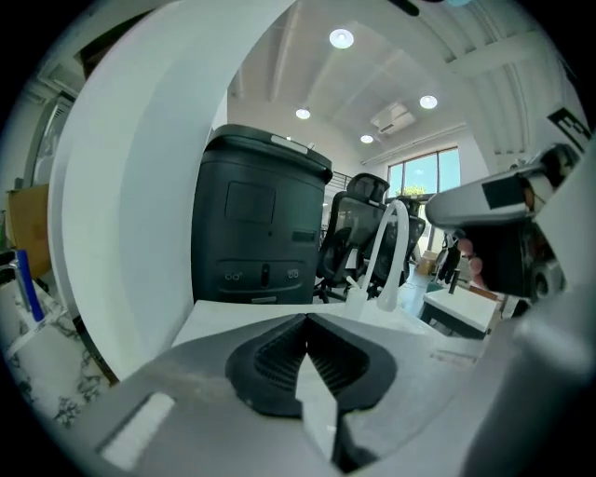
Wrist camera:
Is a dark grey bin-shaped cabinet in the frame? yes
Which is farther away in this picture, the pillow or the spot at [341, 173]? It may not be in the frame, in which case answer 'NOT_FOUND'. NOT_FOUND
